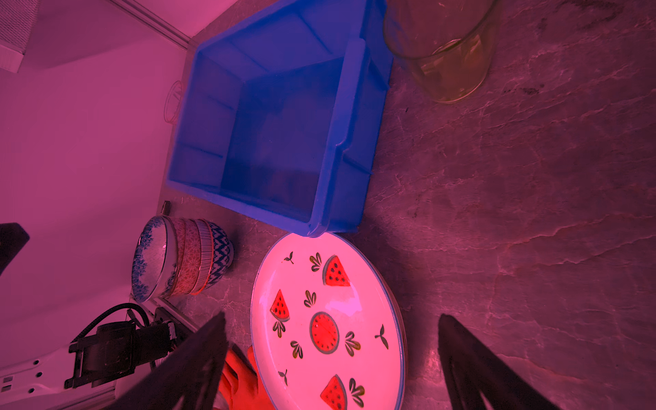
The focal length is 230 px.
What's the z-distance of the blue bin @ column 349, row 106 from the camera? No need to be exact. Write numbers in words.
One hundred ninety-one millimetres.
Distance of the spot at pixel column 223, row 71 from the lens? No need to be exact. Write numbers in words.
Four hundred forty-four millimetres.
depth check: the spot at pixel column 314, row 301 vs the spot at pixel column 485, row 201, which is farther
The spot at pixel column 314, row 301.
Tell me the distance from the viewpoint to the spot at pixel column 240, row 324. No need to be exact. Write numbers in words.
Three hundred eighty-four millimetres.
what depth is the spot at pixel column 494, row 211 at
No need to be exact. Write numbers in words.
Two hundred five millimetres.
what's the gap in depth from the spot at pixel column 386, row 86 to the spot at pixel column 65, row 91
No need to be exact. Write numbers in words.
Three hundred ten millimetres.
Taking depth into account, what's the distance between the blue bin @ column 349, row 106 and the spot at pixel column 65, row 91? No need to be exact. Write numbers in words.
Eight hundred four millimetres.
